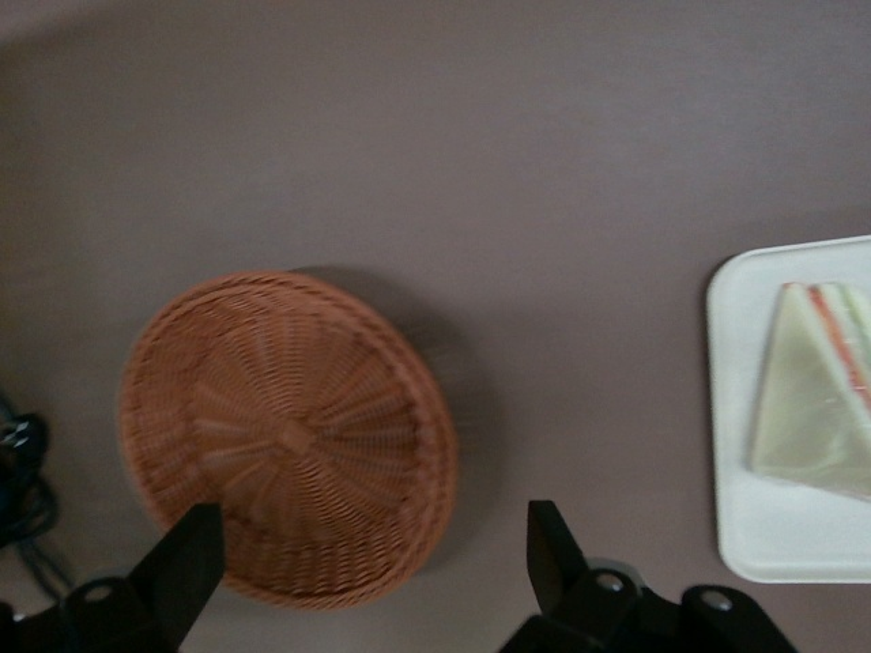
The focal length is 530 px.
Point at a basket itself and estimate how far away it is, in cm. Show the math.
Location: (279, 404)
Edges: (157, 317), (425, 558)
Apparent size = sqrt((425 - 157)^2 + (558 - 317)^2) = 360 px
Actual size ≈ 28.7 cm
Distance from the camera = focal length * actual size / apparent size = 530 * 28.7 / 360 = 42.3 cm
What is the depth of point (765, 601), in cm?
43.2
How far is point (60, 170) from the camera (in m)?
0.47
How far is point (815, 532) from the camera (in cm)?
40.7
